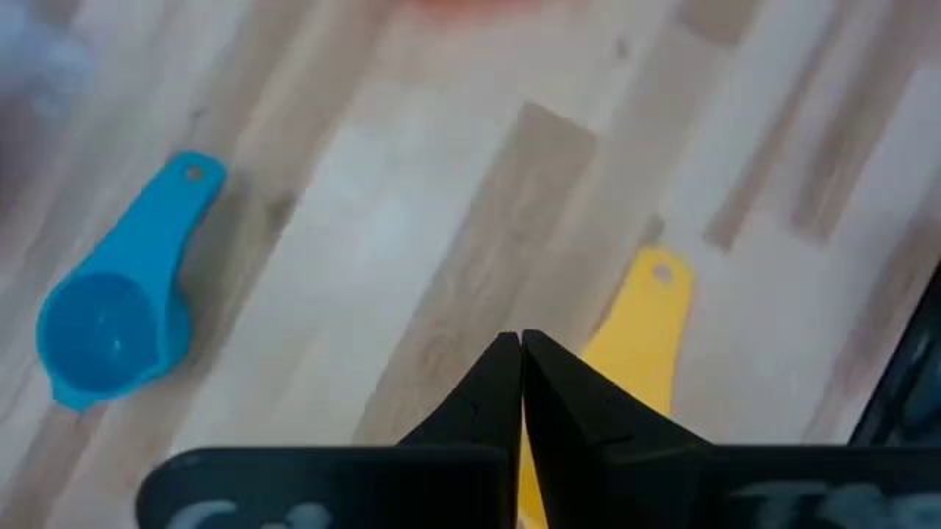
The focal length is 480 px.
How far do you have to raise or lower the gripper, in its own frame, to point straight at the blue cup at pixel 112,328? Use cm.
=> 6.3 centimetres down.
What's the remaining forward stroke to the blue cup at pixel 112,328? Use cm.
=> 13.6 centimetres.
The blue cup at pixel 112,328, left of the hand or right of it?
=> Left.
